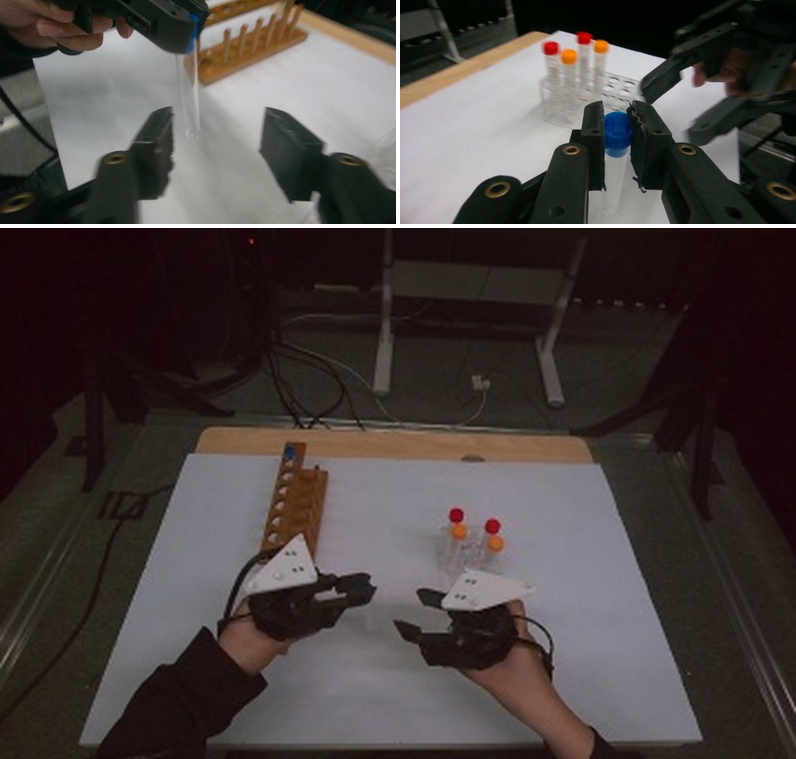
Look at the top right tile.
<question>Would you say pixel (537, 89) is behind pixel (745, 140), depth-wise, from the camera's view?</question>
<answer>No</answer>
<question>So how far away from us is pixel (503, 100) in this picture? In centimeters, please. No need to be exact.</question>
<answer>36 centimeters</answer>
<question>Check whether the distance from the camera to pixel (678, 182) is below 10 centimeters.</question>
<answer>Yes</answer>
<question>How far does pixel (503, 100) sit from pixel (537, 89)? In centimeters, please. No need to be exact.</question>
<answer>6 centimeters</answer>
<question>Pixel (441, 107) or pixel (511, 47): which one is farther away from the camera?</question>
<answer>Pixel (511, 47)</answer>
